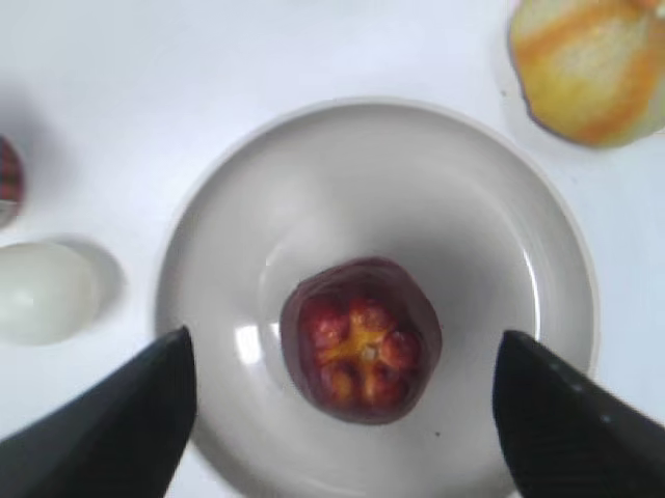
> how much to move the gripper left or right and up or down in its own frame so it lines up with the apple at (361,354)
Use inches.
The in-plane displacement from the gripper axis to the apple at (361,354) amounts to 0.3 inches to the right and 1.3 inches down.
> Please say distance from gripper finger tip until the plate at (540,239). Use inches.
Something like 7.2 inches.
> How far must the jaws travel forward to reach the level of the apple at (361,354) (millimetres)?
Approximately 55 millimetres.
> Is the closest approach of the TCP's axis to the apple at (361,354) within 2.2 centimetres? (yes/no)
No
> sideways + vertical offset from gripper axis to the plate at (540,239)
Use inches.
Shift 4.1 inches to the right and 0.9 inches down.
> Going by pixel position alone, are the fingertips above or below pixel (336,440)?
In the shot, the fingertips are above pixel (336,440).
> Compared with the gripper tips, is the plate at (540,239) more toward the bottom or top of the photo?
The plate at (540,239) is closer to the top edge than the gripper tips.
